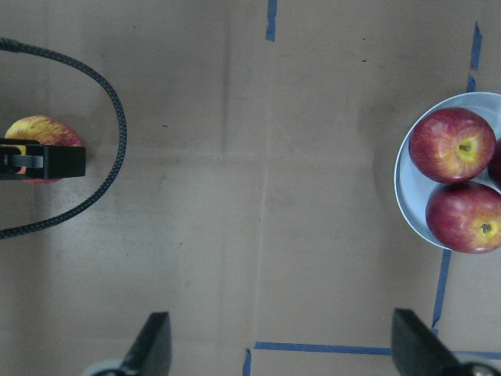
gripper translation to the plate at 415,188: right by 175 millimeters / up by 31 millimeters / forward by 268 millimeters
